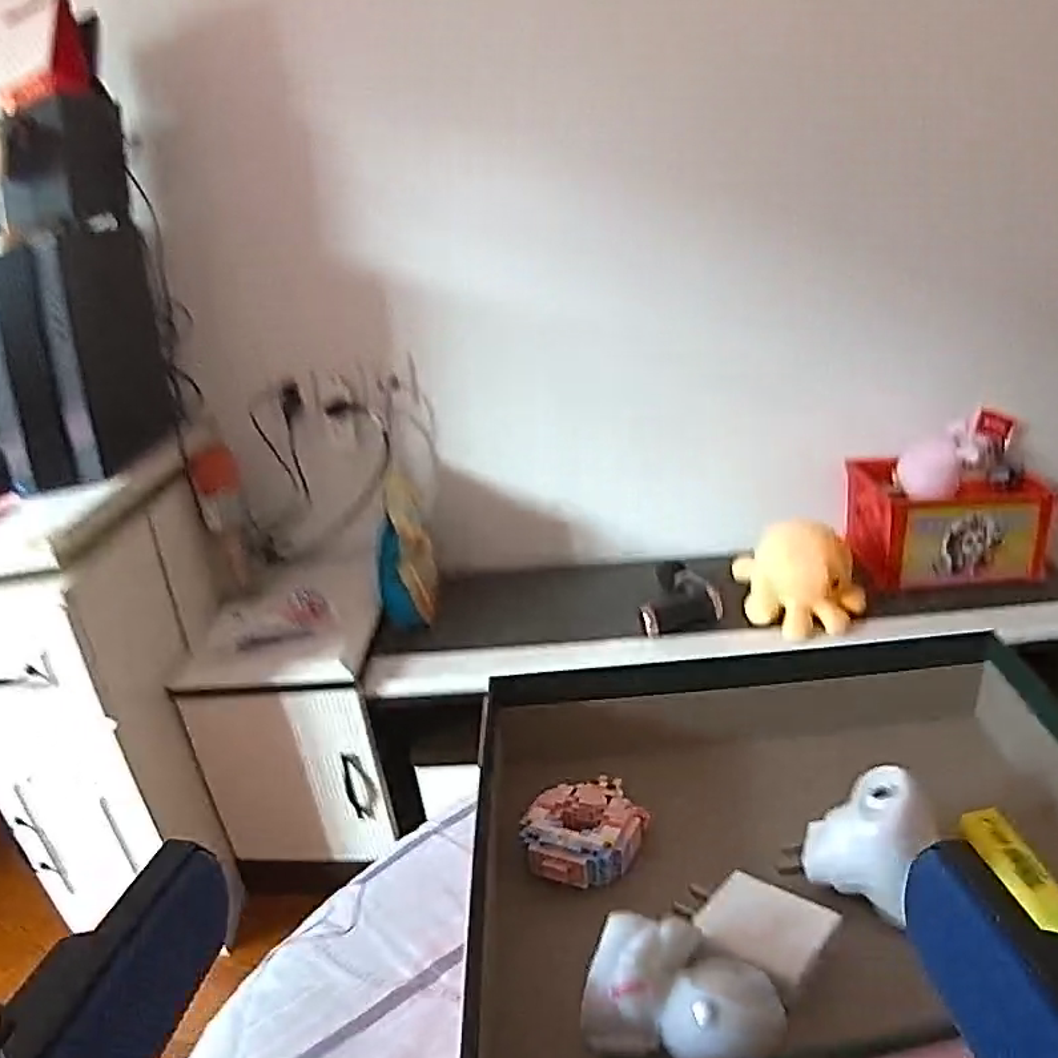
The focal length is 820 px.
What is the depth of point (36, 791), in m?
1.009
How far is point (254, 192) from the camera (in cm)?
116.5
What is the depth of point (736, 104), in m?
1.129
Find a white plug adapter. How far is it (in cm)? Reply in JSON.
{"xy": [872, 845], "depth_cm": 29.8}
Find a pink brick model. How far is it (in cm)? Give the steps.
Pixel: (584, 832)
Endpoints: (522, 844), (647, 825)
Apparent size = sqrt((647 - 522)**2 + (844 - 825)**2) = 126 px
True size ~ 5.7 cm
Distance = focal length * true size / apparent size = 820 * 5.7 / 126 = 37.1 cm
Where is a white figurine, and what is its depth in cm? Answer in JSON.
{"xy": [679, 998], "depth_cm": 24.9}
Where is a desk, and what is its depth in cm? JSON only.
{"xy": [20, 652], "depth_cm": 89.9}
